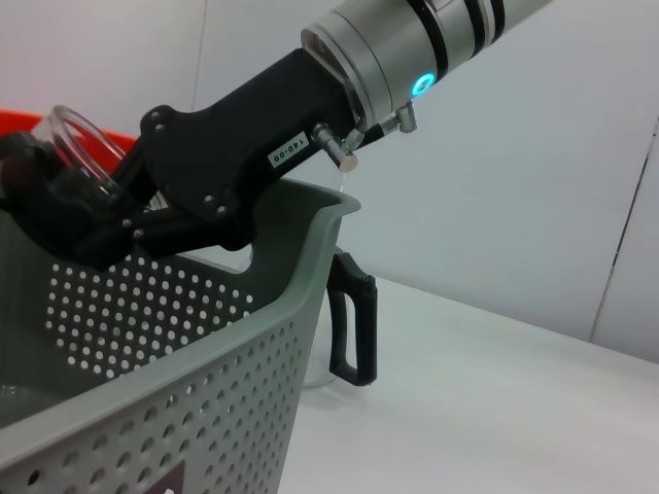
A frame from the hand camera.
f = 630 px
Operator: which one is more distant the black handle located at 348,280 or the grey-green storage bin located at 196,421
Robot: Probably the black handle.
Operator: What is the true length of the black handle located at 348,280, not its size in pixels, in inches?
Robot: It's 4.2 in long.
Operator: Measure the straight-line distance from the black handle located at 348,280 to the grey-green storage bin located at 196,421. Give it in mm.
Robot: Around 301 mm, point to point.
